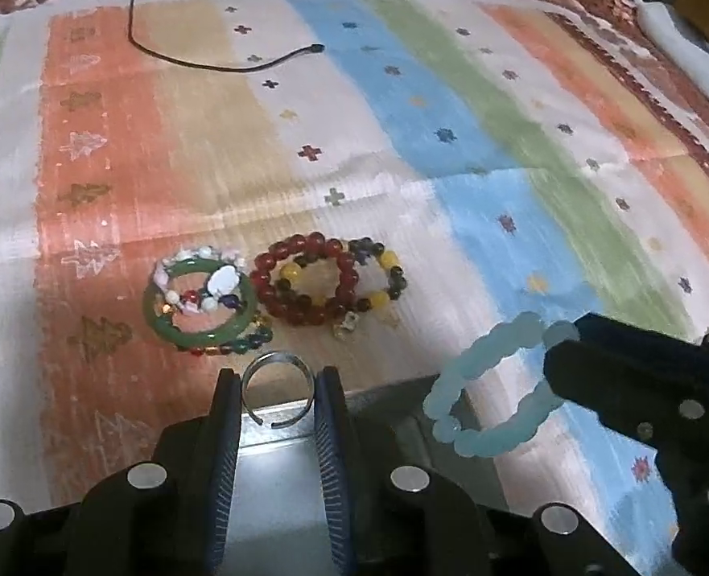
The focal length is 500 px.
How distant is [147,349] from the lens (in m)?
0.286

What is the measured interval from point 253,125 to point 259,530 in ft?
1.112

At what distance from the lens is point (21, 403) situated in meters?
0.241

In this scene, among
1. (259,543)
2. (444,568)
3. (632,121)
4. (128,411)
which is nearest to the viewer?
(444,568)

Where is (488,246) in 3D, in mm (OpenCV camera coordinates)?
(111, -33, 399)

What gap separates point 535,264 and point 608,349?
0.290 metres

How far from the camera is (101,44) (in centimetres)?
45.7

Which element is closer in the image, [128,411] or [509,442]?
[509,442]

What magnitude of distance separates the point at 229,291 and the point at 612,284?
13.19 inches

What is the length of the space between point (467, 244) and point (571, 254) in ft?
0.366

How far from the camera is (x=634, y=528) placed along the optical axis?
0.898ft

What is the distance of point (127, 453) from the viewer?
244 mm

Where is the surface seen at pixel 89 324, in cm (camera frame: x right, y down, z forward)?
(-16.8, 2.5, 28.4)

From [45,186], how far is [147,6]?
34.3cm

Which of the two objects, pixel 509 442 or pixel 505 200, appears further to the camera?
pixel 505 200

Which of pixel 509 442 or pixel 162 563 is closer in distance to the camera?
pixel 162 563

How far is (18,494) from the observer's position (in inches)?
8.28

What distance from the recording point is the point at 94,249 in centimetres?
31.5

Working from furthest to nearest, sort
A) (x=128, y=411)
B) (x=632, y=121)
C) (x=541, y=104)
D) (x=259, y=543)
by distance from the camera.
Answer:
(x=632, y=121) → (x=541, y=104) → (x=128, y=411) → (x=259, y=543)

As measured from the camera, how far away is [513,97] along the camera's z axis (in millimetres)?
559

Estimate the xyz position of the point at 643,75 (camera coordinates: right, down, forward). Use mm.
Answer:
(566, -385, 762)

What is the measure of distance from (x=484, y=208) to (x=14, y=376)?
1.267ft

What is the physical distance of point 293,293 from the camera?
13.30 inches
